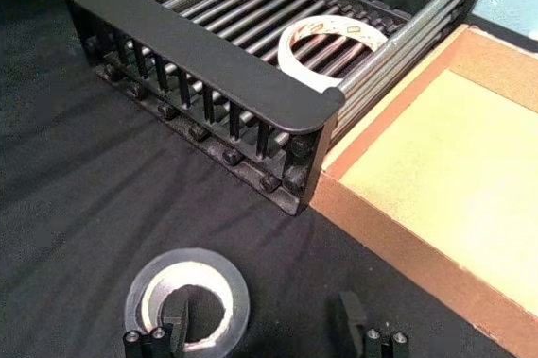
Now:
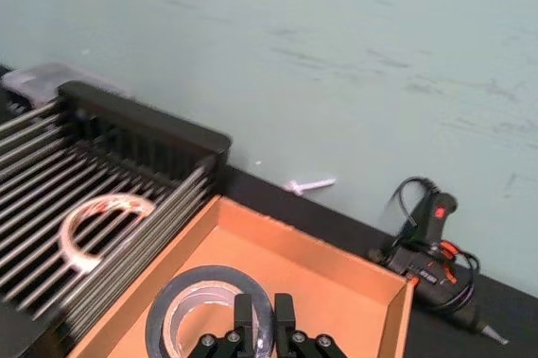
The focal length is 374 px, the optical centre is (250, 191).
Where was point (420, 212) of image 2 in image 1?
out of view
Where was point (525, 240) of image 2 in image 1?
out of view
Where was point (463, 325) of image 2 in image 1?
out of view
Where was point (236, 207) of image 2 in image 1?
[491, 39]
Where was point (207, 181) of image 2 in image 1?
[459, 2]
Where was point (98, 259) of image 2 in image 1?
[326, 77]
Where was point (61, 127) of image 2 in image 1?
out of view
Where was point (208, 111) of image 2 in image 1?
out of view
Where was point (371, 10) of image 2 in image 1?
out of view
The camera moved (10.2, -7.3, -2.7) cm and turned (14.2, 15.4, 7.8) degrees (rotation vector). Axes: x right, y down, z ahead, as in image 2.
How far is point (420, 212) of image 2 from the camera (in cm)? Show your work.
Match in image 1: out of view, so can't triangulate
Depth ≈ 38.7 cm
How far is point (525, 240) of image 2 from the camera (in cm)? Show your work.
Match in image 1: out of view, so can't triangulate
Depth ≈ 36.7 cm
